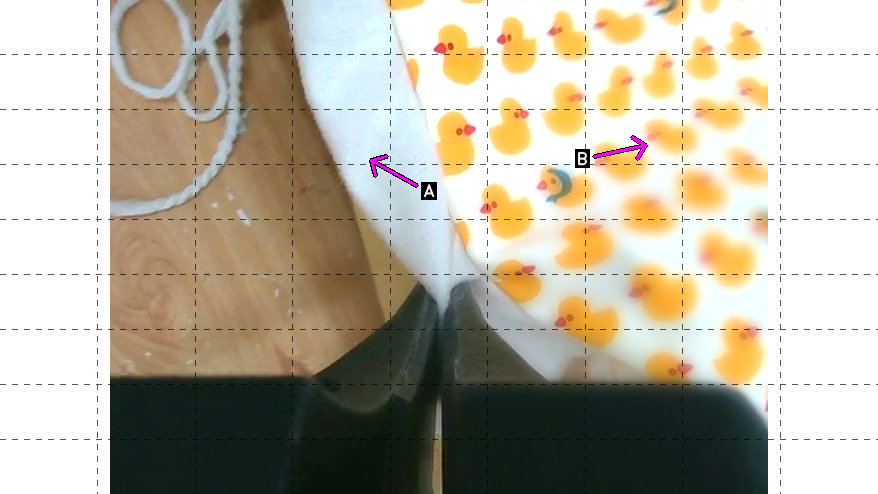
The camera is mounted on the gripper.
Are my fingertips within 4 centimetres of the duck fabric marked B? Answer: nope
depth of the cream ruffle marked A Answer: ~13.2 centimetres
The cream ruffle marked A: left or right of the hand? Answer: left
